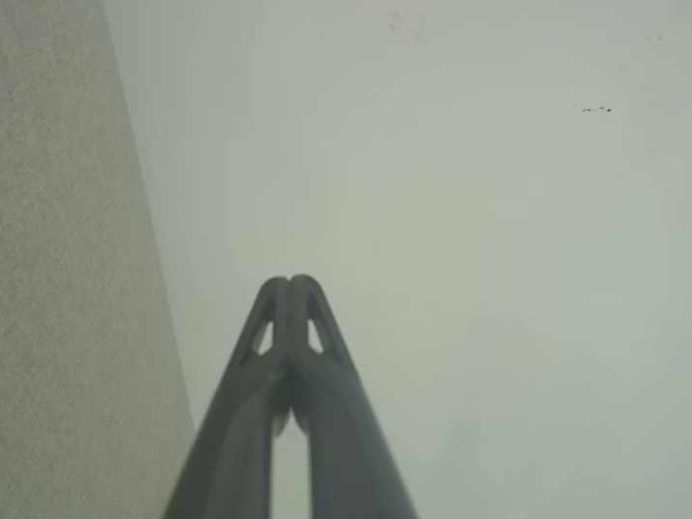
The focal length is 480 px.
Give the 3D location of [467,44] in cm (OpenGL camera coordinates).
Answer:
(13.5, 24.1, -53.7)

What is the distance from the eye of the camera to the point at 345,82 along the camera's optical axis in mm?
548

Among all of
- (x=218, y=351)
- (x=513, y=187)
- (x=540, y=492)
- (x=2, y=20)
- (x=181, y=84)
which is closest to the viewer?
(x=2, y=20)

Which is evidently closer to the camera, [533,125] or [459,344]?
[533,125]

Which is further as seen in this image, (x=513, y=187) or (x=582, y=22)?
(x=513, y=187)

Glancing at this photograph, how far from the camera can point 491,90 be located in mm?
569

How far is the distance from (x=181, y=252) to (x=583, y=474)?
0.897 meters

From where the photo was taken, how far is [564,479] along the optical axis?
98.7cm

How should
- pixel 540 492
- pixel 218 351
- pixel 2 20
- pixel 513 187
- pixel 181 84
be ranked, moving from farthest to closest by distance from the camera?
pixel 540 492 > pixel 218 351 > pixel 513 187 > pixel 181 84 > pixel 2 20

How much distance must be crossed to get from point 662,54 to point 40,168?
2.104 ft

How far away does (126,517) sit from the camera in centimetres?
32.7

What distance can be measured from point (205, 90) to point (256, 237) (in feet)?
0.680

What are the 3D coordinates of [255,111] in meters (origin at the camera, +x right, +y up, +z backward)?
(-0.109, 0.177, -0.559)

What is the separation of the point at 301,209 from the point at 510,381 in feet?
1.610

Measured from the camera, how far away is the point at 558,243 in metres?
0.694

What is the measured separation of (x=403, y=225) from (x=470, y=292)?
164 millimetres

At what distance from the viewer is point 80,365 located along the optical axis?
0.859ft

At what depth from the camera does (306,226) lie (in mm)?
654

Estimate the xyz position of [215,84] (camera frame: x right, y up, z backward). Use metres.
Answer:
(-0.151, 0.203, -0.536)

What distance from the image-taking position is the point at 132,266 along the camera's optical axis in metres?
0.341

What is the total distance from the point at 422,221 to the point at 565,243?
0.689ft

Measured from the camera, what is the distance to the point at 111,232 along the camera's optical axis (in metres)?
0.304

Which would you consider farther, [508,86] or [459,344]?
[459,344]
